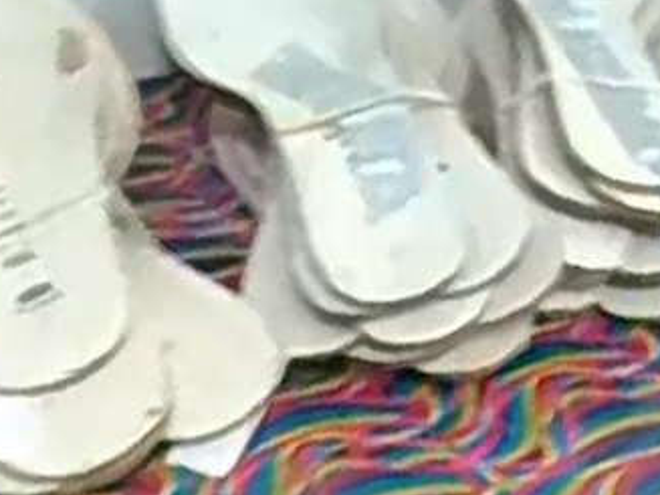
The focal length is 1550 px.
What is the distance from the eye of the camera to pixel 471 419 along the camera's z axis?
1.810ft

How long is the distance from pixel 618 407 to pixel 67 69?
24.3cm

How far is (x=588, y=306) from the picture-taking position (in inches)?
24.50

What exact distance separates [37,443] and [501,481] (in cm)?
15.3

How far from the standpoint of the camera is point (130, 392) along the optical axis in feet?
1.62

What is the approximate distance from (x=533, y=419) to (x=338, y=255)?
3.62 inches

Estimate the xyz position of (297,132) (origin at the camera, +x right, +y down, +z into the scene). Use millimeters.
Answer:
(-12, -45, 606)

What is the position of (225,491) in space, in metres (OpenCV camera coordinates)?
(-0.034, 0.079, 0.510)

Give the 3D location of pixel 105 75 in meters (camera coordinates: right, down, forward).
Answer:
(-0.086, -0.066, 0.612)

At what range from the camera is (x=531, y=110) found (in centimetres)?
63.9

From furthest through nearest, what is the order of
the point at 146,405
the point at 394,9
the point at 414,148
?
the point at 394,9, the point at 414,148, the point at 146,405

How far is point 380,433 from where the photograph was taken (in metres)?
0.54

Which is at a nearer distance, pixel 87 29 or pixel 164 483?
pixel 164 483

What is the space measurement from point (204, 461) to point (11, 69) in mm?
181

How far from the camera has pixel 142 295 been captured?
55.5 cm

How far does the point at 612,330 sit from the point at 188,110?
0.748ft

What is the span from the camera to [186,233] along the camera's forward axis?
0.66m

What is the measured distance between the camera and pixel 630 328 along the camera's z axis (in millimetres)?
609

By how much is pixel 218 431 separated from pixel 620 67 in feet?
0.81

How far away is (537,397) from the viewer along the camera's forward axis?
56.7cm

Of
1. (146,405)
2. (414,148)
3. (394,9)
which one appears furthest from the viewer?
(394,9)

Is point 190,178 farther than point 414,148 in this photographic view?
Yes
